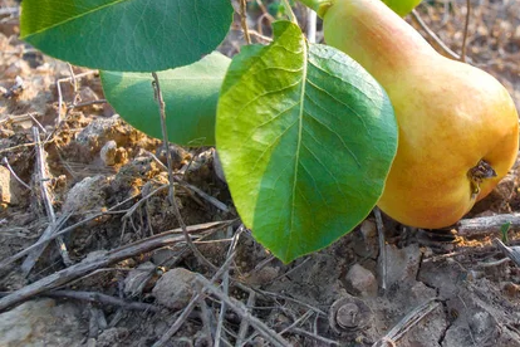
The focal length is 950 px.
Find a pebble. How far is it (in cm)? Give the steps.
Position in the image: (175, 288)
Opposite edges: (160, 303), (191, 272)
Size in the image = √((191 − 160)² + (303 − 272)²) = 44 px
True size ≈ 1.6 cm
Depth = focal length × true size / size in the image = 950 × 1.6 / 44 = 34.5 cm
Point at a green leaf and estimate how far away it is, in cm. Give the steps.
Position in the image: (302, 142)
Opposite edges: (292, 24), (312, 250)
Size in the image = √((312 − 292)² + (250 − 24)²) = 227 px
True size ≈ 7.5 cm
Depth = focal length × true size / size in the image = 950 × 7.5 / 227 = 31.4 cm
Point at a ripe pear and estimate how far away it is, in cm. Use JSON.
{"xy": [427, 115], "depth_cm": 33.4}
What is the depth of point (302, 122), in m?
0.321
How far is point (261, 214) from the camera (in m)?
0.308
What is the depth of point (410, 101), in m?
0.338
